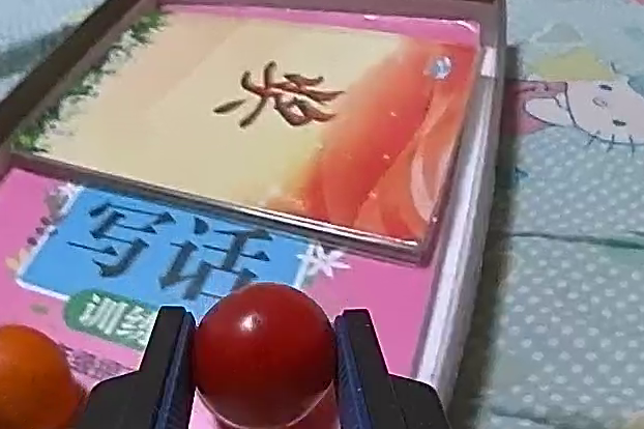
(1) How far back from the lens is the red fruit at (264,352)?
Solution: around 10.6 cm
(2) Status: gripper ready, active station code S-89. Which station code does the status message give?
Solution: S-89
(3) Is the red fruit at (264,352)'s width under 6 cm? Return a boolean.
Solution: true
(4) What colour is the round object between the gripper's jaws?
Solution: Dark red
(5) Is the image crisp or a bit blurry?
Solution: A bit blurry
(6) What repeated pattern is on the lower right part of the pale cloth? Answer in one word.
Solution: Dots
